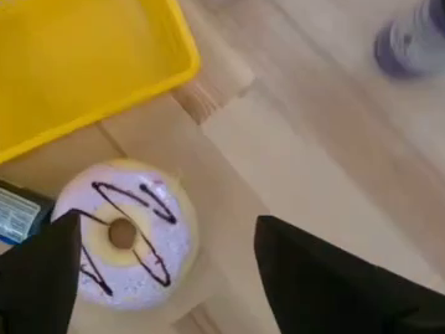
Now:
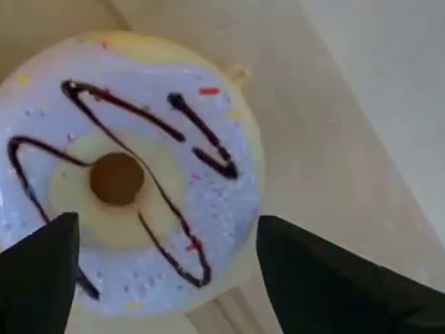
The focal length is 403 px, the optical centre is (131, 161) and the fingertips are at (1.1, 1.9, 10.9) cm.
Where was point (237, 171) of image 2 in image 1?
[175, 219]
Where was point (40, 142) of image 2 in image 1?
[82, 211]
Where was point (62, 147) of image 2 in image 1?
[92, 213]
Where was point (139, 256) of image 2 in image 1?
[132, 269]
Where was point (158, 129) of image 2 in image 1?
[136, 201]
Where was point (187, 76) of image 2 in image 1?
[147, 176]
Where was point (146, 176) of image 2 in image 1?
[135, 229]
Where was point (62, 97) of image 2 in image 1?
[92, 189]
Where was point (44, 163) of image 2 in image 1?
[85, 222]
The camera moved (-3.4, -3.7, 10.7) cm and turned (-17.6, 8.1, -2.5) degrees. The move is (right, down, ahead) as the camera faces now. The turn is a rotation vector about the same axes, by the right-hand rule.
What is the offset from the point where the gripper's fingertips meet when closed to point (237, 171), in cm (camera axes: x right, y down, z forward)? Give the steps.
Match in image 1: (175, 219)
Lens distortion: small
Corrected for the turn = (175, 219) rotated by (17.6, -8.1, 2.5) degrees = (118, 95)
Disparity in x = 118 - 237 = -119 px
Pixels from centre = 118 - 131 = -13 px
Depth = (focal length * move right - pixels from centre * move ahead) / disparity = (403 * (-3.4) - (-13) * 10.7) / (-119) = (-1370.2 - (-139.1)) / (-119) = -1231.1 / (-119) = 10.3 cm
Right of the camera = (x - centre x) * depth / focal length = (237 - 131) * 10.3 / 403 = 2.7 cm
Down from the camera = (y - centre y) * depth / focal length = (171 - 161) * 10.3 / 403 = 0.3 cm
From the fingertips = (right, down, depth) - fingertips = (2.7, 0.3, 10.3) - (1.1, 1.9, 10.9) = (1.6, -1.6, -0.6) cm
Between the fingers? maybe
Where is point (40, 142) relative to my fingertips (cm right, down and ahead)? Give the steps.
Match in image 1: (82, 211)
Lens distortion: small
Corrected for the turn = (82, 211) rotated by (17.6, -8.1, 2.5) degrees = (22, 82)
Disparity in y = 82 - 142 = -60 px
Pixels from centre = 82 - 161 = -79 px
Depth = (focal length * move down - pixels from centre * move ahead) / disparity = (403 * (-3.7) - (-79) * 10.7) / (-60) = (-1491.1 - (-845.3)) / (-60) = -645.8 / (-60) = 10.8 cm
Right of the camera = (x - centre x) * depth / focal length = (40 - 131) * 10.8 / 403 = -2.4 cm
Down from the camera = (y - centre y) * depth / focal length = (142 - 161) * 10.8 / 403 = -0.5 cm
From the fingertips = (right, down, depth) - fingertips = (-2.4, -0.5, 10.8) - (1.1, 1.9, 10.9) = (-3.5, -2.4, -0.1) cm
Between the fingers? no
